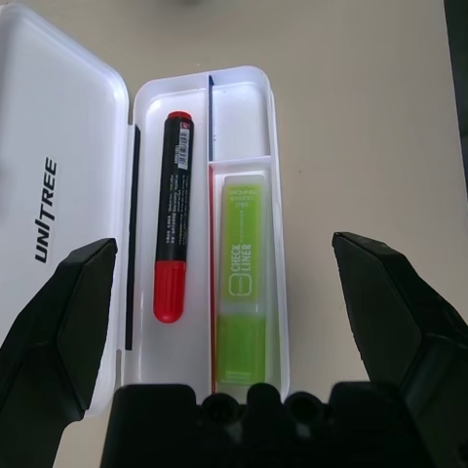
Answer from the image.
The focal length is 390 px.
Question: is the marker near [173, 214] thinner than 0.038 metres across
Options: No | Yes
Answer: Yes

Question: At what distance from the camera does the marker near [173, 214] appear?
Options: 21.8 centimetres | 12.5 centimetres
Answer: 21.8 centimetres

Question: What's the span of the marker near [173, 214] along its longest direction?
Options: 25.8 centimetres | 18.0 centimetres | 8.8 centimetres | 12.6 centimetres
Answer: 12.6 centimetres

